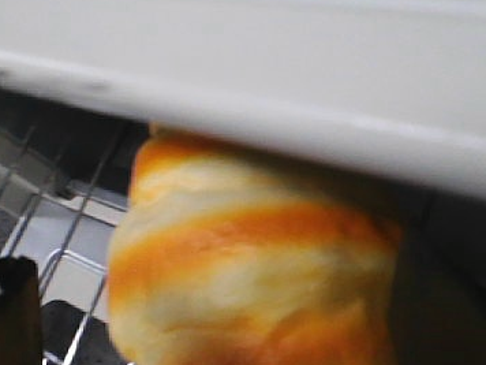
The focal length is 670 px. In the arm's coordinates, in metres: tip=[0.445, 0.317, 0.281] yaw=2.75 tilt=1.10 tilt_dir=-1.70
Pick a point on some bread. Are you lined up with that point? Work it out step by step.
Bread: pixel (251, 259)
Going straight down, the gripper lands at: (287, 358)
Error right in the picture ≈ -0.001 m
Error up in the picture ≈ 0.017 m
Picture right, in the arm's axes = (cos(yaw), sin(yaw)) = (cos(2.75), sin(2.75)) = (-0.924, 0.382)
Picture up, in the arm's axes = (-sin(yaw), cos(yaw)) = (-0.382, -0.924)
Move = error right × picture right + error up × picture up = -0.001 × (-0.924, 0.382) + 0.017 × (-0.382, -0.924) = (-0.006, -0.016) m
Target = tip + move = (0.445, 0.317) + (-0.006, -0.016) = (0.439, 0.301) m
Distance to move = √((-0.006)² + (-0.016)²) = 0.017 m
Lined up (within 0.02 m)? 0.017 < 0.02, so yes
